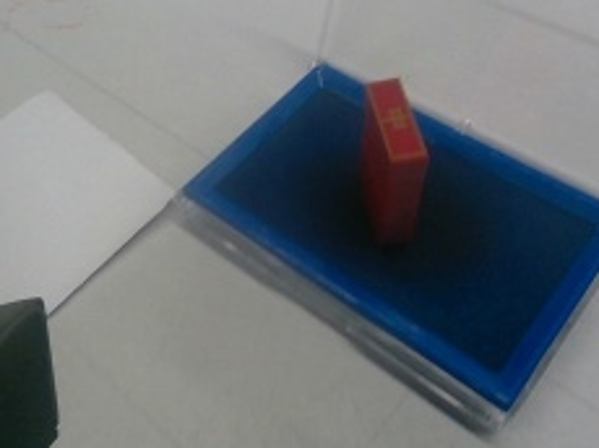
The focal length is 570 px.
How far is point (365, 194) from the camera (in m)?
0.197
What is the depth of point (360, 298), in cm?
18.2
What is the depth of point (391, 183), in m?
0.161
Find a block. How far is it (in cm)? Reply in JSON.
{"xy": [394, 162], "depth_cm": 15.4}
